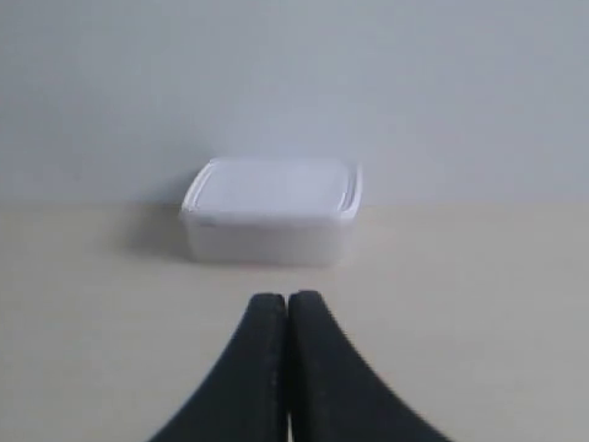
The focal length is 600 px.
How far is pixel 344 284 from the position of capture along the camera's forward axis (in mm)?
609

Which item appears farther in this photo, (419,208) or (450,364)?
(419,208)

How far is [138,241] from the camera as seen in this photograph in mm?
699

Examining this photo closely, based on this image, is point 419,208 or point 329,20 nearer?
point 329,20

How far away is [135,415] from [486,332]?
301 mm

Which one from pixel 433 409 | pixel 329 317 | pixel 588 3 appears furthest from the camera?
pixel 588 3

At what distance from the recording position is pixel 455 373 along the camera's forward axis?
50.5 cm

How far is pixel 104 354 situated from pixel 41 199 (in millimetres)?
304

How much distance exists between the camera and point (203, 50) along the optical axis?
2.083 ft

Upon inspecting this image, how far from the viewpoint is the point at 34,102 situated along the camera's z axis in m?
0.69

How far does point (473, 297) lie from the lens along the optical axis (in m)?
0.58

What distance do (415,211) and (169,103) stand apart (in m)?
0.31

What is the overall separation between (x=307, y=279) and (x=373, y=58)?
0.787 feet

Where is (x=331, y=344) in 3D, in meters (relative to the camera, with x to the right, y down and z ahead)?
(0.006, 0.019, 0.095)

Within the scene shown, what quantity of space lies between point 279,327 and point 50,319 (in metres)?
0.54

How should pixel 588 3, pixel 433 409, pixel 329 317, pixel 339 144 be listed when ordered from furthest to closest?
pixel 339 144, pixel 588 3, pixel 433 409, pixel 329 317

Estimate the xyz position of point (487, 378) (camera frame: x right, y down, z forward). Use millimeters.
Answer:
(152, 123, 499)

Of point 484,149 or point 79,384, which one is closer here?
point 79,384

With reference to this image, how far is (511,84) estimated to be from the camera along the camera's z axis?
2.071ft

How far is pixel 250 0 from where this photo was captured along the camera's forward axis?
23.61 inches

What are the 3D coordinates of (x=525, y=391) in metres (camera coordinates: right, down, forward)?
(0.177, 0.129, 0.487)

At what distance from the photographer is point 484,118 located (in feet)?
2.15

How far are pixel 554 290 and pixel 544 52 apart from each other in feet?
0.77
